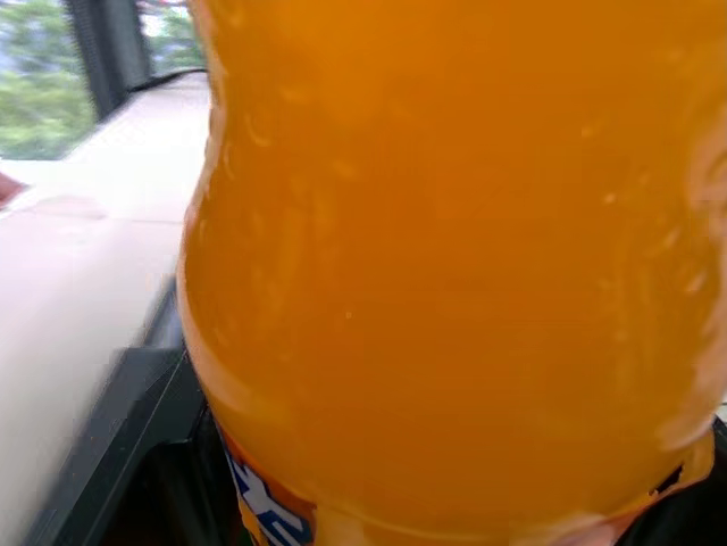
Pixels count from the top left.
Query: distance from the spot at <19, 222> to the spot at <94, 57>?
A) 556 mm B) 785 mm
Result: A
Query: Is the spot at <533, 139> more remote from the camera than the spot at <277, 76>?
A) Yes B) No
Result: B
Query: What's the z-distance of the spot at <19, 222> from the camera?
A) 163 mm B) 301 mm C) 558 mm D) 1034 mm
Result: B
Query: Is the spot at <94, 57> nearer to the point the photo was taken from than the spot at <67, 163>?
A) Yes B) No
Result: B
